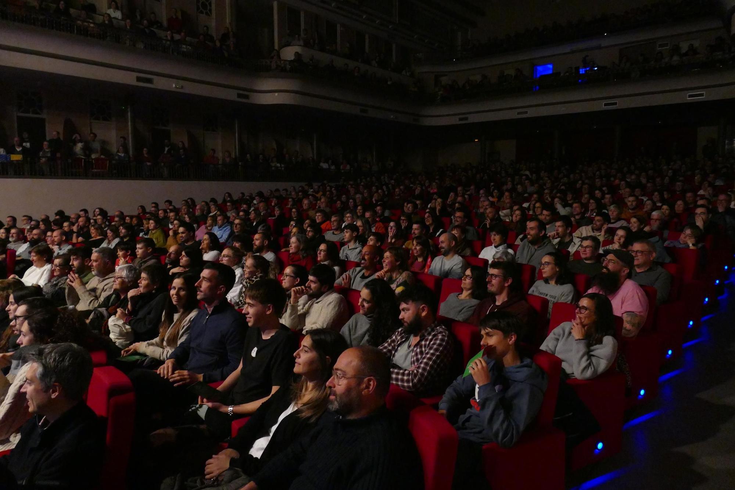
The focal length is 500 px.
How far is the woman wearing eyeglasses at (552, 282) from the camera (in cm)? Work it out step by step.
Opposite edges: (550, 252), (572, 303)
True span ≈ 33.5 cm
Span in the image = sqrt((572 - 550)^2 + (303 - 252)^2) = 56 px
Distance from the camera = focal length * true span / span in the image = 500 * 33.5 / 56 = 299.1 cm
